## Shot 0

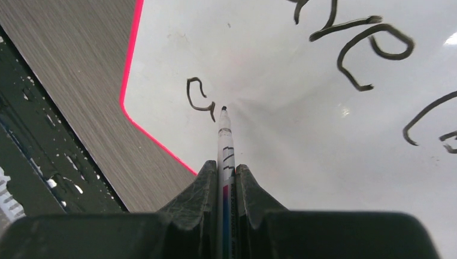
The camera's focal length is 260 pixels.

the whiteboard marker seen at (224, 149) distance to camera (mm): 150
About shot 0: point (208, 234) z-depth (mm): 84
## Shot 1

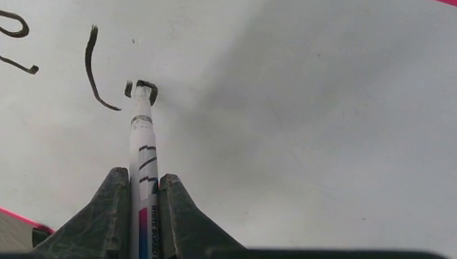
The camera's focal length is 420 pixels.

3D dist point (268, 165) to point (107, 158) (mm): 94
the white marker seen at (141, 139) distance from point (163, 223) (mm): 42
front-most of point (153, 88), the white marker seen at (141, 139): white marker seen at (141, 139)
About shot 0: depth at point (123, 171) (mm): 324
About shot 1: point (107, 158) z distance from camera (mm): 235
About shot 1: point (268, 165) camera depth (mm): 202
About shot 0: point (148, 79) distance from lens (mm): 234
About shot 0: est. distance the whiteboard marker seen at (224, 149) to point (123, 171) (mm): 220
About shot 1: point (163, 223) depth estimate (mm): 108
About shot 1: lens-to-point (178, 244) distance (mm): 82
